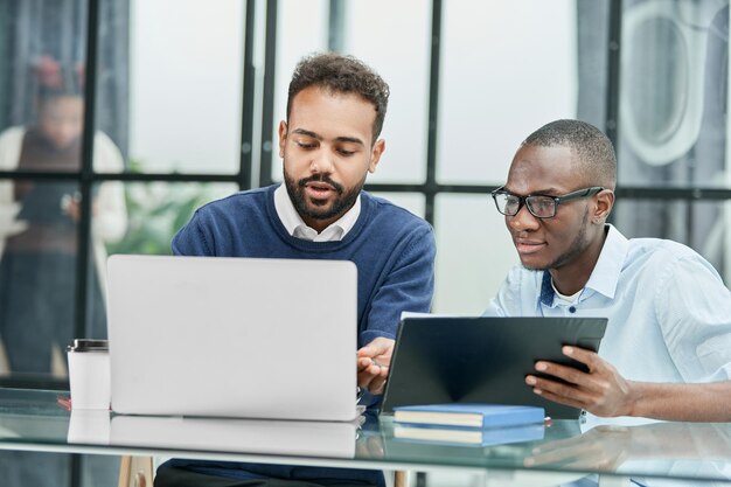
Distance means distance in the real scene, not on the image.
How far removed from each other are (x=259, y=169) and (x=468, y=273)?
2.65ft

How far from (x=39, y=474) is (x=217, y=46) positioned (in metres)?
1.66

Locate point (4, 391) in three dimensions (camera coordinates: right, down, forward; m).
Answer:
(-0.70, 0.29, 2.28)

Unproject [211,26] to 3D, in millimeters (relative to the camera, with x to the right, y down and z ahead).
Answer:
(-542, -766, 4184)

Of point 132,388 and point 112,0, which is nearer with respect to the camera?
point 132,388

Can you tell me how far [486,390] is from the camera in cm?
190

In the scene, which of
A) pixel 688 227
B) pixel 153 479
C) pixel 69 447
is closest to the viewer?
pixel 69 447

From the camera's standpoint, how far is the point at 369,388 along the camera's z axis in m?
2.03

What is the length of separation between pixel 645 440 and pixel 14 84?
314 centimetres

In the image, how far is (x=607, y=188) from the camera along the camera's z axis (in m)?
2.46

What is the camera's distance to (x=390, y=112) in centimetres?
406

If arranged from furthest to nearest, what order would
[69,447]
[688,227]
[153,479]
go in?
1. [688,227]
2. [153,479]
3. [69,447]

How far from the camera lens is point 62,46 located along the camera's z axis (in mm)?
4281

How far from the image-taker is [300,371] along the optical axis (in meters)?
1.78

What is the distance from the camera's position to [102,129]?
167 inches

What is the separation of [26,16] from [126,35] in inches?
15.5

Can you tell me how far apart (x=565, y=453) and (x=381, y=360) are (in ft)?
1.70

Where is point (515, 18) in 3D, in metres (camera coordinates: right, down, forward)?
(0.51, -0.76, 4.02)

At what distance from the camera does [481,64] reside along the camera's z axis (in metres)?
4.03

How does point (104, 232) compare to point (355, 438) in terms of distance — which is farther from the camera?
point (104, 232)

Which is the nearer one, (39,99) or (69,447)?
(69,447)

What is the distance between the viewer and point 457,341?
1.81m

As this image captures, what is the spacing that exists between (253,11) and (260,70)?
21 cm
